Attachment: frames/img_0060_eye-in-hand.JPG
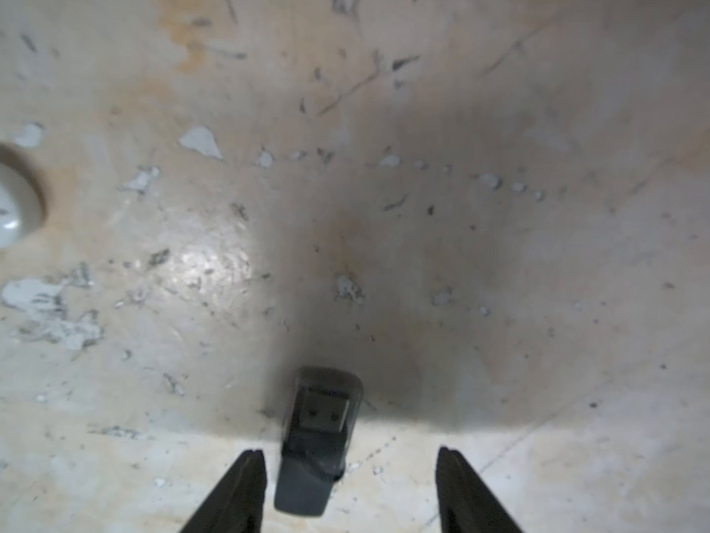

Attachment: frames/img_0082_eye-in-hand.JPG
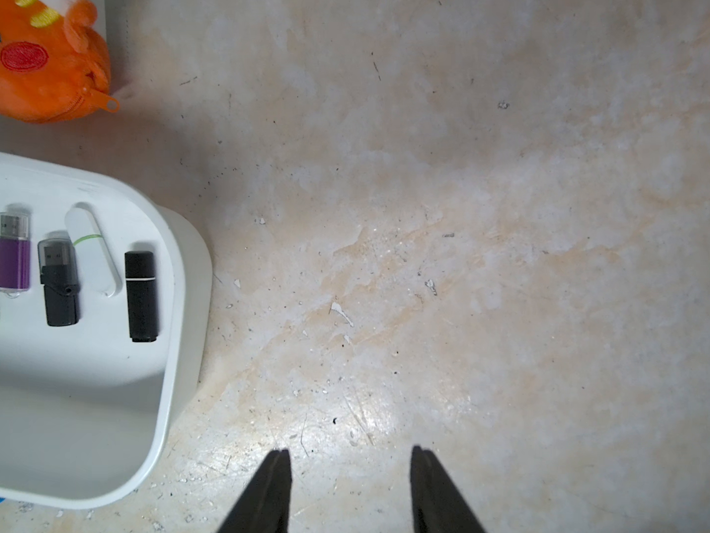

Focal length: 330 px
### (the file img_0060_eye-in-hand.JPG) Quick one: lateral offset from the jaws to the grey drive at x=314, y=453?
Left 0.7 centimetres.

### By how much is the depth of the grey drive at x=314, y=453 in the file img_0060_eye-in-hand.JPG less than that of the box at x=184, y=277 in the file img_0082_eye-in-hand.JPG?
6.6 centimetres.

